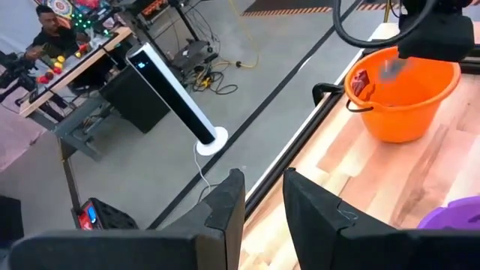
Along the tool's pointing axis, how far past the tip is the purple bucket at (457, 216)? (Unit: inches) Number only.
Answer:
5.5
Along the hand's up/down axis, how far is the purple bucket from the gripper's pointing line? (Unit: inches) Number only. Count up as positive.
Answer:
-5.1
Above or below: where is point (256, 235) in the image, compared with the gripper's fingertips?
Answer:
below
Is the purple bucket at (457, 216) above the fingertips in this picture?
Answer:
no
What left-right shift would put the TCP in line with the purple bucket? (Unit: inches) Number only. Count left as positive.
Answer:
-9.6
